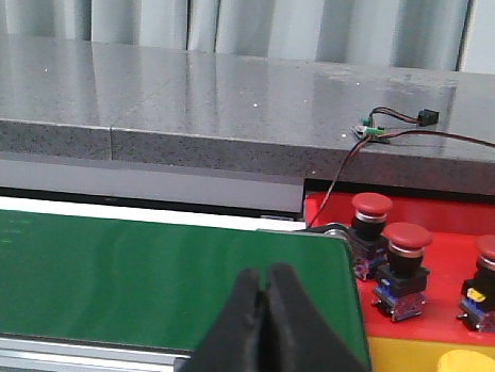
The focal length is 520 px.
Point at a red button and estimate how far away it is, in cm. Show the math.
Location: (408, 236)
Opposite edges: (385, 230), (430, 241)
Size in pixels = sqrt((430 - 385)**2 + (241 - 230)**2) = 46 px
Real size ~ 3.6 cm
Depth = focal length * real size / size in pixels = 520 * 3.6 / 46 = 40.7 cm
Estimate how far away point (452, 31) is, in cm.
115.6
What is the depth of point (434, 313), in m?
0.45
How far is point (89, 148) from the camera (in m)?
0.59
